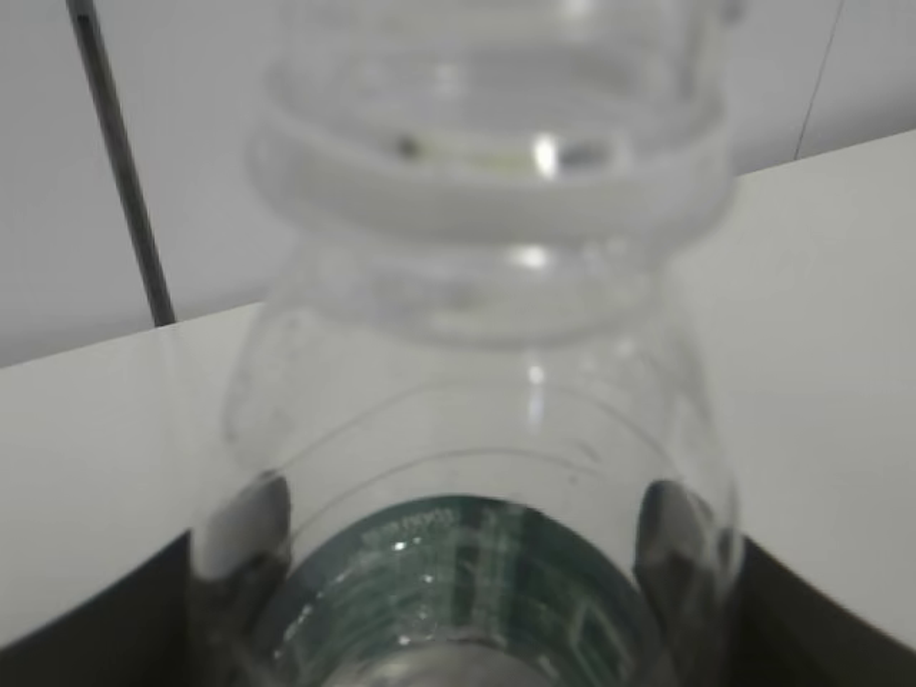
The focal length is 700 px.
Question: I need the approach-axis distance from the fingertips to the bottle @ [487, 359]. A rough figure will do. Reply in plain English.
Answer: The fingertips would draw level with the bottle @ [487, 359] after a forward move of 17 centimeters.

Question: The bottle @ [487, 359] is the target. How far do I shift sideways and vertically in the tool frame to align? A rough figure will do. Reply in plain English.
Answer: The in-plane displacement from the gripper axis to the bottle @ [487, 359] amounts to 1 centimeter to the right and 5 centimeters down.

